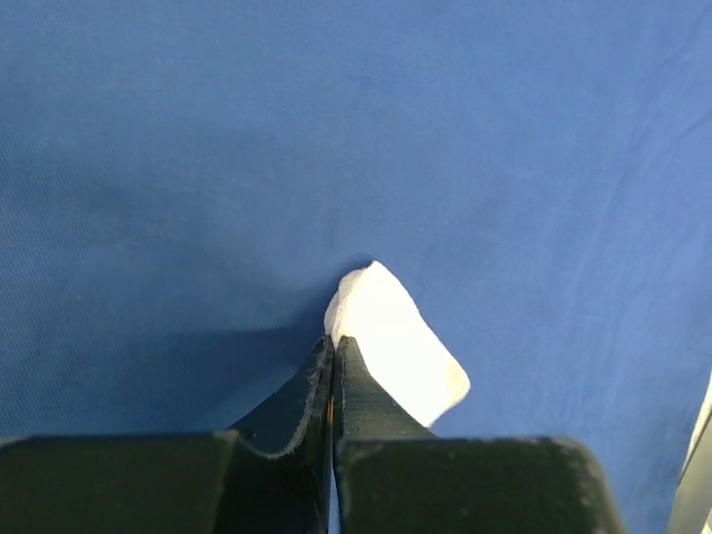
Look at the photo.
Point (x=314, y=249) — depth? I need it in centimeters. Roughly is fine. 14 cm
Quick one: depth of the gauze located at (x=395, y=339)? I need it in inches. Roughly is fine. 7 in
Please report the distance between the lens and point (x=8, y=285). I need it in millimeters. 101 mm
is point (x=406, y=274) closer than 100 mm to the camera nope
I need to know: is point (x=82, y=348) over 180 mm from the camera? nope
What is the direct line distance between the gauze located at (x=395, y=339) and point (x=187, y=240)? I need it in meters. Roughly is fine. 0.08 m
